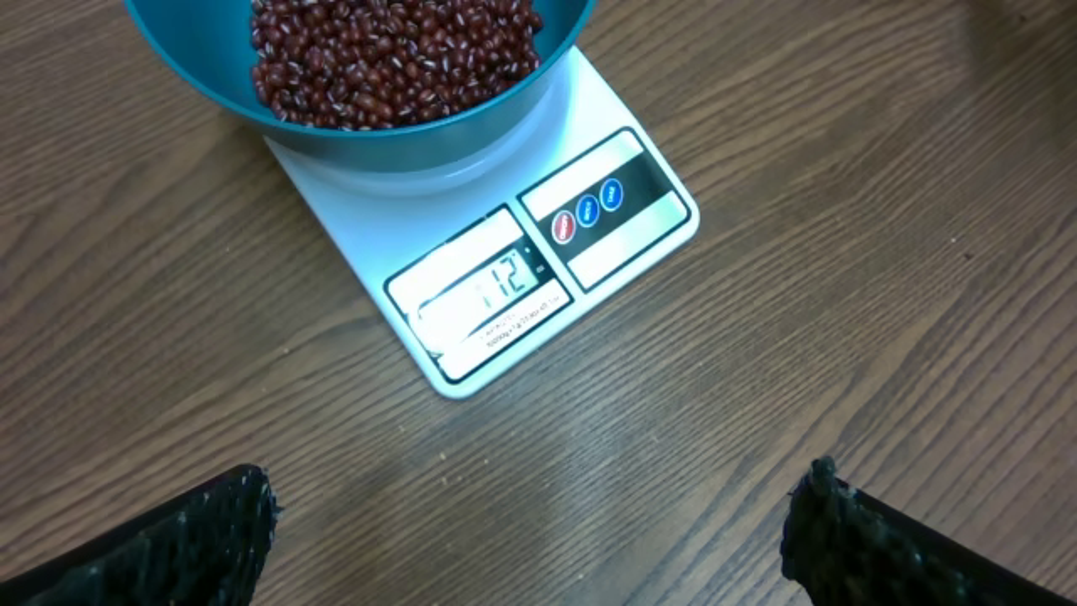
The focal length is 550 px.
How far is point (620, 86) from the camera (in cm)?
29.5
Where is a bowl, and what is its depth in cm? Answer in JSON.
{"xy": [196, 31], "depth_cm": 20.3}
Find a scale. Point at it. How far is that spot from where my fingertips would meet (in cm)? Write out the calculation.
Where the fingertips would meet: pixel (536, 498), depth ≈ 9.5 cm
Scale: pixel (495, 241), depth ≈ 25.0 cm
Forward = object depth − fingertip depth = 25.0 − 9.5 = 15.5 cm
Right of the fingertips ≈ -2.0 cm
Down from the fingertips ≈ -6.3 cm
Total distance = √(forward² + right² + down²) = √(15.5² + (-2.0)² + (-6.3)²) = 16.9 cm
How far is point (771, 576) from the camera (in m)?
0.25
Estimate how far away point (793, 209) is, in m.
0.29
